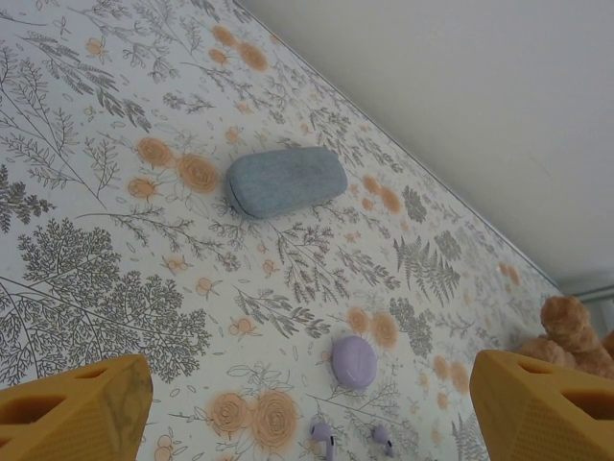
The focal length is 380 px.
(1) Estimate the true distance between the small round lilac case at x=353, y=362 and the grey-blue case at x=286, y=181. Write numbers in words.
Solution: One hundred eighty-two millimetres.
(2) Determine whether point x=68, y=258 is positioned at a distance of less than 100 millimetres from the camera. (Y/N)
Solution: N.
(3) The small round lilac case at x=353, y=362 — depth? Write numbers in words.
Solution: Three hundred fifty-one millimetres.
